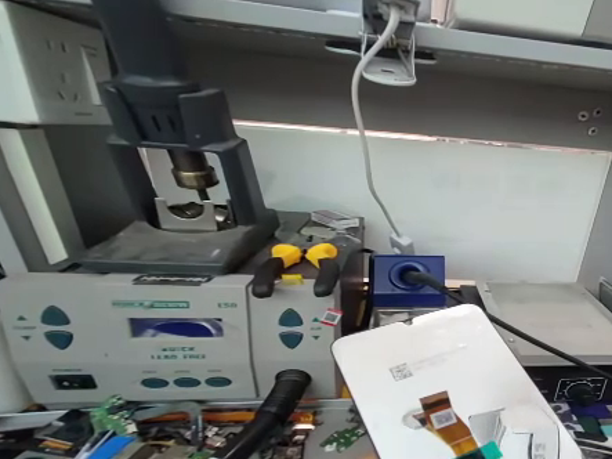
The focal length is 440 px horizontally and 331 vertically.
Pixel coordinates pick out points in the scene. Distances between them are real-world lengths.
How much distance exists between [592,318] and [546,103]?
1.000 feet

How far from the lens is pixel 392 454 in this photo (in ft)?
0.51

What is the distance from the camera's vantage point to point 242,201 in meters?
0.36

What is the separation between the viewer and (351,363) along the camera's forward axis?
18.9 cm

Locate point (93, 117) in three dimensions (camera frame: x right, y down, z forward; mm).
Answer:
(-135, -100, 408)

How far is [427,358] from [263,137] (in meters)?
0.42

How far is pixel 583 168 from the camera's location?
47.1 cm

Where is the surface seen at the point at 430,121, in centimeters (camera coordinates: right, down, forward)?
(12.8, -15.4, 47.8)

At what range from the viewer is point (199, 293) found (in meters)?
0.32

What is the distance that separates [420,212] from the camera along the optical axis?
1.792 feet

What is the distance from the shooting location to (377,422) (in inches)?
6.53

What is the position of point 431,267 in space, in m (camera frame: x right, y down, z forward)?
(0.112, 0.046, 0.411)

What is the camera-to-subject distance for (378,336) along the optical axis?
196 millimetres

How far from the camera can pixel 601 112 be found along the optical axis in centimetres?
43.5
